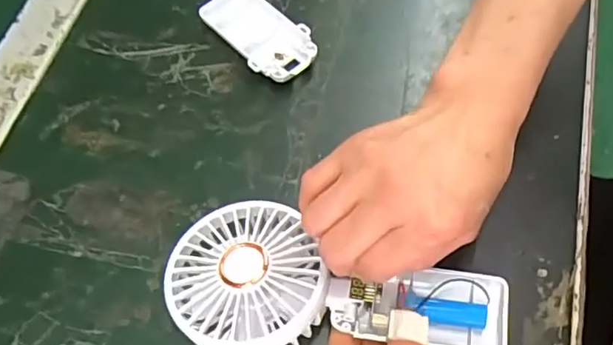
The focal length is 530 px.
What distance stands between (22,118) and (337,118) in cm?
22.4

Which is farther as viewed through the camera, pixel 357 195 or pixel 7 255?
pixel 7 255

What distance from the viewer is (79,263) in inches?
13.59

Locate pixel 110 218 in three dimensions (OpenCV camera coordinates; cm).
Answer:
(-12.6, 3.1, 35.7)

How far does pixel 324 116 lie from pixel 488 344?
194 millimetres

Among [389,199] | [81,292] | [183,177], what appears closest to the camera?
[389,199]

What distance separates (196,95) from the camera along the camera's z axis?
405 millimetres

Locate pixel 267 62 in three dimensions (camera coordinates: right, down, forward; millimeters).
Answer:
(-27, -79, 397)

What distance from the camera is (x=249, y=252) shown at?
0.290 m

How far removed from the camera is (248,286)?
280mm

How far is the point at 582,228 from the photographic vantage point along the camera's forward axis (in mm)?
336

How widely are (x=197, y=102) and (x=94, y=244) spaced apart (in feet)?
0.401

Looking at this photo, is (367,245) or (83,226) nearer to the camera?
(367,245)

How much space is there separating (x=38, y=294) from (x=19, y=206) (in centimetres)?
6.4

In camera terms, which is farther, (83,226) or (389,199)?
(83,226)

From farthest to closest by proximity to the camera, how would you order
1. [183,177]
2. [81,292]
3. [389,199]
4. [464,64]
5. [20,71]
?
1. [20,71]
2. [183,177]
3. [81,292]
4. [464,64]
5. [389,199]

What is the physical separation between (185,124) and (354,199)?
184 mm

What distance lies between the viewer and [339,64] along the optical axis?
1.335ft

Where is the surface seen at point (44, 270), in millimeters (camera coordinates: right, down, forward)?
(-162, 62, 345)

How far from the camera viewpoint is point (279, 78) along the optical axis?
1.277ft

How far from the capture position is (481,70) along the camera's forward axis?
0.260 metres

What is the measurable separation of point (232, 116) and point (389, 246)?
0.620 feet

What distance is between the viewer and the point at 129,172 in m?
0.375
